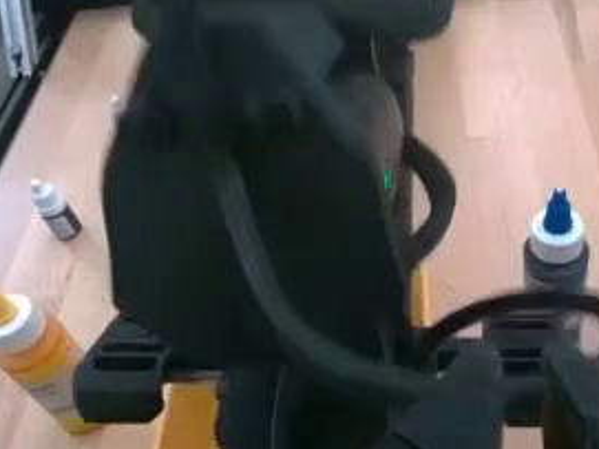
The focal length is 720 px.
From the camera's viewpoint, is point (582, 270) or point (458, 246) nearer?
point (582, 270)

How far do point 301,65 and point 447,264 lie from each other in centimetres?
34.1

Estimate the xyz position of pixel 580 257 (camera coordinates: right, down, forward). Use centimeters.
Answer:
(14.3, 1.6, 34.9)

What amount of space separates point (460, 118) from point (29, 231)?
0.334m

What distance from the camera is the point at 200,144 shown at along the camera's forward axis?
0.154m

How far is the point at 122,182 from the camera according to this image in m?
0.159

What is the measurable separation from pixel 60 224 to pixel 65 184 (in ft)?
0.215

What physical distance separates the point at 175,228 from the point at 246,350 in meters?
0.031

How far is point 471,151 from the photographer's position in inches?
21.18

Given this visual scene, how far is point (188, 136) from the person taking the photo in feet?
0.505

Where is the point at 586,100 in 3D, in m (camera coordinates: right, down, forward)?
(0.229, -0.101, 0.551)

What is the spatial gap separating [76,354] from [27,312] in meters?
0.041

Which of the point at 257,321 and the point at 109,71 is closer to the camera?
the point at 257,321

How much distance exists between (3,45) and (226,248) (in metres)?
0.693

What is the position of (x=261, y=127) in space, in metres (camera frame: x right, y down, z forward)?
(-0.007, -0.019, 0.150)

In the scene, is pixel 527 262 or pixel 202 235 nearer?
pixel 202 235

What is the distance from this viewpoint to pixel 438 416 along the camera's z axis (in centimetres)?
7.6

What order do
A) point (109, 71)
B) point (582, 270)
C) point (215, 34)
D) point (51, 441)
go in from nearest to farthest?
point (215, 34), point (582, 270), point (51, 441), point (109, 71)

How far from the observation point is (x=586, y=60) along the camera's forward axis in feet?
1.916

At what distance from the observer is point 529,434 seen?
1.234 feet

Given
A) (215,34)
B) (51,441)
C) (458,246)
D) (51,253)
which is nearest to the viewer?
(215,34)

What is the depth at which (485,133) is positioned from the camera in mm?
549

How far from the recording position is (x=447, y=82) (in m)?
0.600
